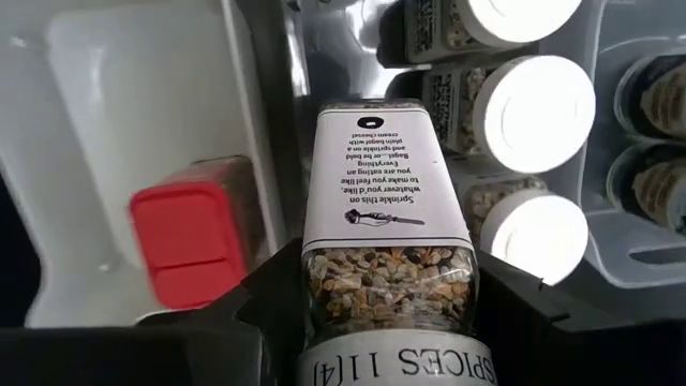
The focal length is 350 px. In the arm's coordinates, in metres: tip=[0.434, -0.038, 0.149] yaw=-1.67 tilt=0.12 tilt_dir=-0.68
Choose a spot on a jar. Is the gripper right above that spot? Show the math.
Jar: at (651, 89)
Where the gripper would land: (380, 256)
Gap right in the picture ≈ 0.186 m
Gap up in the picture ≈ 0.055 m
Picture right, in the arm's axes = (cos(yaw), sin(yaw)) = (cos(-1.67), sin(-1.67)) = (-0.099, -0.995)
Picture up, in the arm's axes = (-sin(yaw), cos(yaw)) = (0.995, -0.099)
Move = gap right * picture right + gap up * picture up = 0.186 * (-0.099, -0.995) + 0.055 * (0.995, -0.099) = (0.036, -0.191) m
Target = tip + move = (0.434, -0.038) + (0.036, -0.191) = (0.470, -0.229) m
Length of the move = sqrt(0.036^2 + (-0.191)^2) = 0.194 m
Lined up (within 0.02 m)? 0.194 >= 0.02, so no
